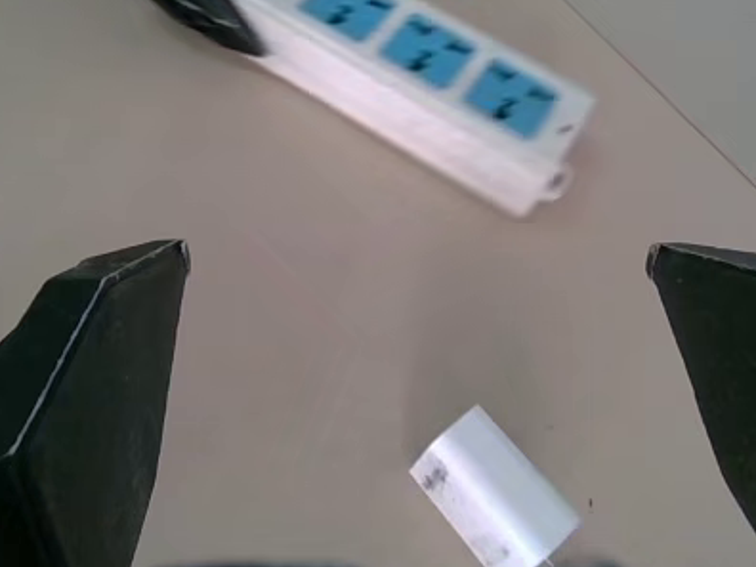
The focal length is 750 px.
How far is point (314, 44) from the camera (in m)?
0.33
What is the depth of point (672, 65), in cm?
43.0
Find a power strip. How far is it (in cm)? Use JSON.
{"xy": [457, 98], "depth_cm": 32.3}
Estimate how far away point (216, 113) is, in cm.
33.5
